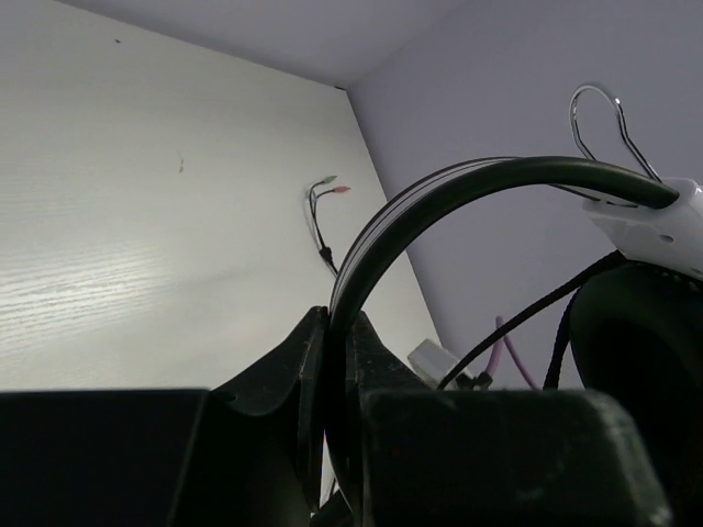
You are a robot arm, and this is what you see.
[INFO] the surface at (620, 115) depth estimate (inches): 25.3
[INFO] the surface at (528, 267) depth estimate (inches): 30.2
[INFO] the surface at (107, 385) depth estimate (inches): 14.7
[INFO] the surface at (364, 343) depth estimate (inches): 4.2
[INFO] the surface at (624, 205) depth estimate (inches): 5.6
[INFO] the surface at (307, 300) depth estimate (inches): 23.7
